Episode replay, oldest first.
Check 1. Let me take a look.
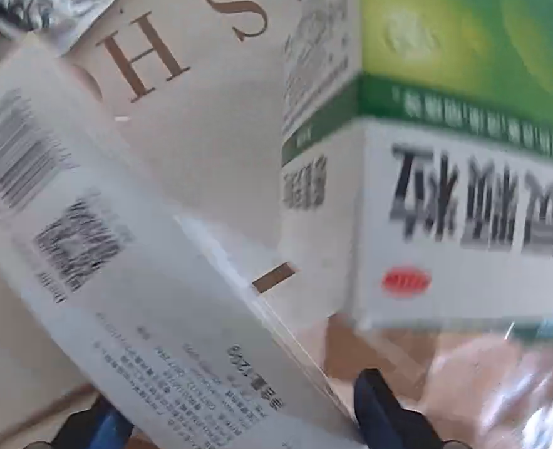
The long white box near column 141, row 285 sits 8 centimeters from the camera.
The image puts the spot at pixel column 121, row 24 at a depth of 12 centimeters.
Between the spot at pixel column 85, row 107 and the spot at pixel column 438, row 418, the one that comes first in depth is the spot at pixel column 85, row 107.
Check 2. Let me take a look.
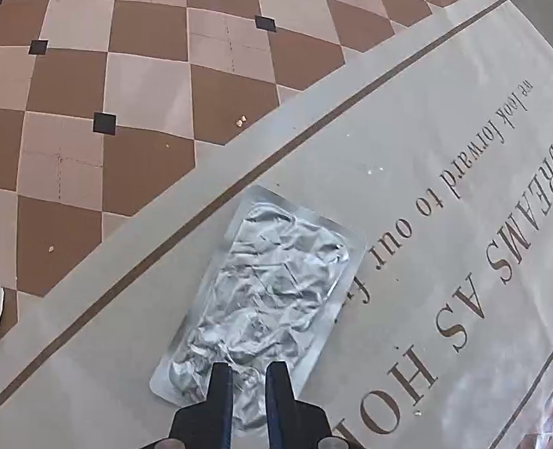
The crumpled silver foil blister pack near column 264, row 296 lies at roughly 21 centimeters from the camera.
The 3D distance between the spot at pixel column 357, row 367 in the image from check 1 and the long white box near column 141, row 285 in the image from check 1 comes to 10 centimeters.
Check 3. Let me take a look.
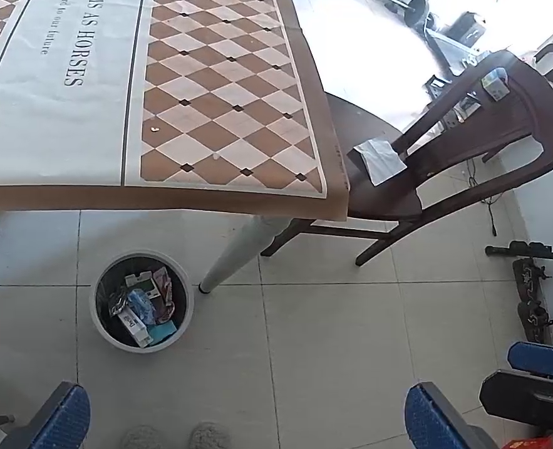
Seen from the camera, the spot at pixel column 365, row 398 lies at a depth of 124 centimeters.
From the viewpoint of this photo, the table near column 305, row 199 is 54 centimeters away.
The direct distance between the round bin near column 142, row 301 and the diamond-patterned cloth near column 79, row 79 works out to 57 centimeters.
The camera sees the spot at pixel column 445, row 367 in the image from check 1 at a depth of 16 centimeters.
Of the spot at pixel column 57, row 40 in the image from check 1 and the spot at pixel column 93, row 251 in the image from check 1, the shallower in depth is the spot at pixel column 93, row 251 in the image from check 1.
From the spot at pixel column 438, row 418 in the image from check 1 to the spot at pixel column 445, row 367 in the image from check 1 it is 3 centimeters.
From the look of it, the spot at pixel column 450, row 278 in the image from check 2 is 24 centimeters from the camera.
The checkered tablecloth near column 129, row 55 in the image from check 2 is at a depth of 23 centimeters.
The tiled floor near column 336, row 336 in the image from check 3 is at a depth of 130 centimeters.
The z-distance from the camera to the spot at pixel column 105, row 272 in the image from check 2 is 20 centimeters.
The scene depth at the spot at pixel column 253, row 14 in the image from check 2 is 26 centimeters.
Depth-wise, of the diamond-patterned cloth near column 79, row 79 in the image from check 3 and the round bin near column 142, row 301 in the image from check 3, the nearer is the diamond-patterned cloth.
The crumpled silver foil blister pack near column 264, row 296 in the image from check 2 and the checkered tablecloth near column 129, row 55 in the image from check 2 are 18 centimeters apart.
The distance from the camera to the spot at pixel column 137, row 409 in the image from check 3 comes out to 96 centimeters.
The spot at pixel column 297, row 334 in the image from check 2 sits 21 centimeters from the camera.
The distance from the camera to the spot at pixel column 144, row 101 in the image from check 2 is 23 centimeters.
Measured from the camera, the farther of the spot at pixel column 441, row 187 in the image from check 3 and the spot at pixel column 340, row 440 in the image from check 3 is the spot at pixel column 441, row 187 in the image from check 3.
